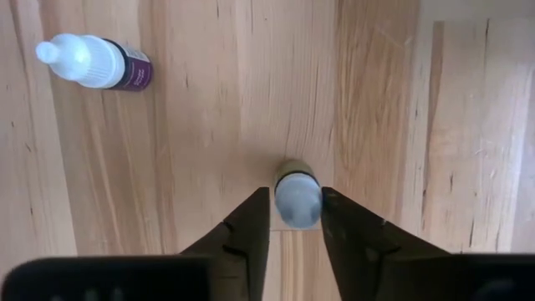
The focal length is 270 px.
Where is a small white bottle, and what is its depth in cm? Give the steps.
Location: (88, 59)
Edge pixels: (87, 86), (100, 38)
Size in the image = sqrt((100 - 87)**2 + (86 - 38)**2) = 50 px
True size ~ 1.7 cm
Depth = focal length * true size / size in the image = 270 * 1.7 / 50 = 9.2 cm
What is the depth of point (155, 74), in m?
0.125
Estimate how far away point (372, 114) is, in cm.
12.7
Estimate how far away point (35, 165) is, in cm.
13.2
